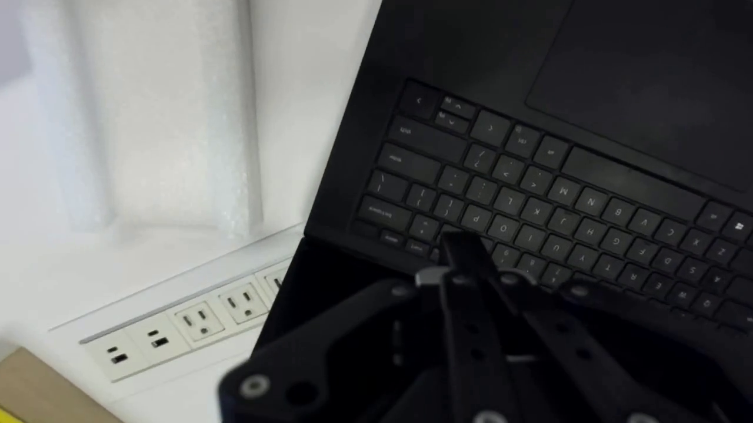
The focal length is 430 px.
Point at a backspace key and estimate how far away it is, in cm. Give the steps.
Position in the image: (385, 212)
Opposite edges: (361, 205), (408, 222)
Size in the image = √((408 − 361)² + (222 − 205)²) = 50 px
Physical size ≈ 3.2 cm
Distance from the camera = focal length × physical size / size in the image = 430 × 3.2 / 50 = 27.5 cm
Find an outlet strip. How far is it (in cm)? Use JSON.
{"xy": [195, 322], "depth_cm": 32.0}
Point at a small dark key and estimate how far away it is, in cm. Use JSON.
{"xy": [364, 228], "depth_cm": 28.3}
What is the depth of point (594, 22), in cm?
23.7
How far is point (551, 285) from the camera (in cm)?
29.3
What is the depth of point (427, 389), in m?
0.087
